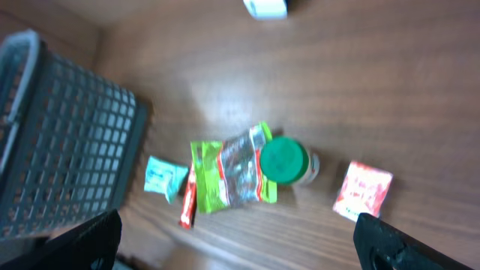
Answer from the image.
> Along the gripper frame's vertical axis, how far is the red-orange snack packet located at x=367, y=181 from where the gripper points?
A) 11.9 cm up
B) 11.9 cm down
B)
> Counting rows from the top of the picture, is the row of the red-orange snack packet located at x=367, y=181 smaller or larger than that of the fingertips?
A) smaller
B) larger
A)
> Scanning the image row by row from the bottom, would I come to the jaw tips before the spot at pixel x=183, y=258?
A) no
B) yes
A)
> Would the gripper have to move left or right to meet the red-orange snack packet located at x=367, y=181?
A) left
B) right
B)
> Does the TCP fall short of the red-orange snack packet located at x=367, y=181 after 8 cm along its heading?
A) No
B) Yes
B)
